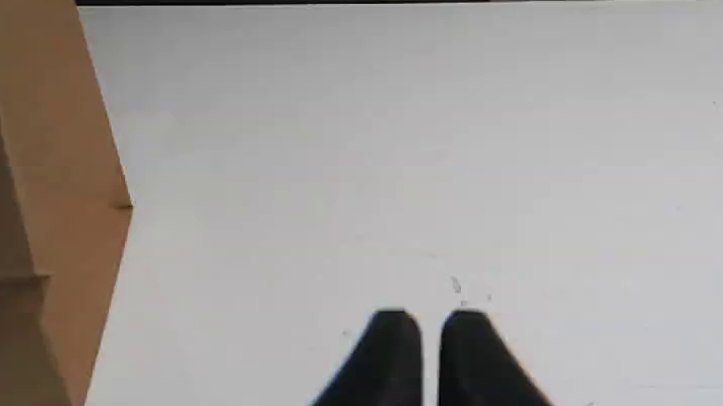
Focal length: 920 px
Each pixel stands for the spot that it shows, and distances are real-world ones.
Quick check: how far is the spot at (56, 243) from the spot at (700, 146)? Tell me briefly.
335 millimetres or so.
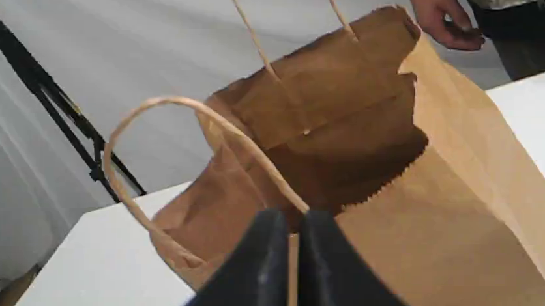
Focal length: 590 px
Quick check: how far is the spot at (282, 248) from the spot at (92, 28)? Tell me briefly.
1244 millimetres or so.
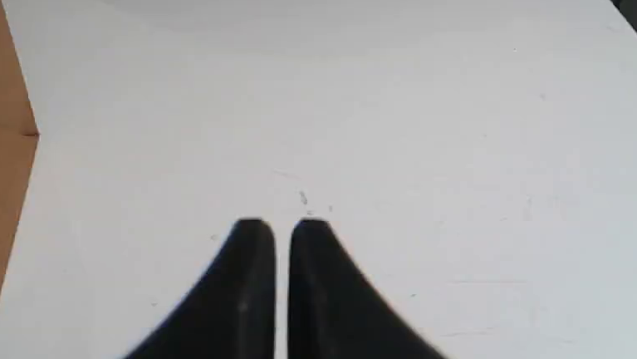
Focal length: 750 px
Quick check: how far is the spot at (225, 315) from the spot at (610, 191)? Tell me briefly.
380 millimetres or so.
